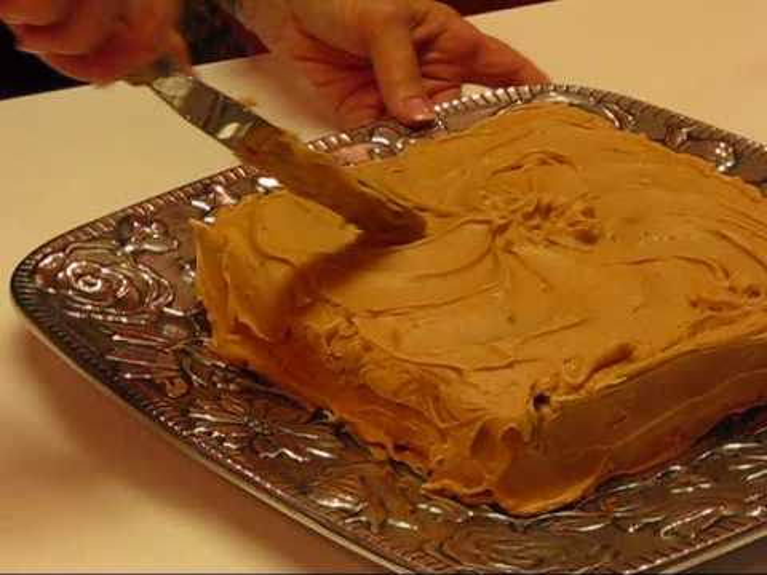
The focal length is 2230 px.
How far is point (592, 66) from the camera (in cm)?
134.5
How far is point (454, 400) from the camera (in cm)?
95.4
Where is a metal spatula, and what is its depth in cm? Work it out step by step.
Position in the image: (285, 157)
Opposite edges: (144, 74), (419, 237)
Size in the image = √((419 − 144)² + (237 − 74)²) = 320 px
Real size ≈ 14.5 cm
Depth = focal length × real size / size in the image = 2230 × 14.5 / 320 = 101.0 cm
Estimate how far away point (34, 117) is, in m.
1.267
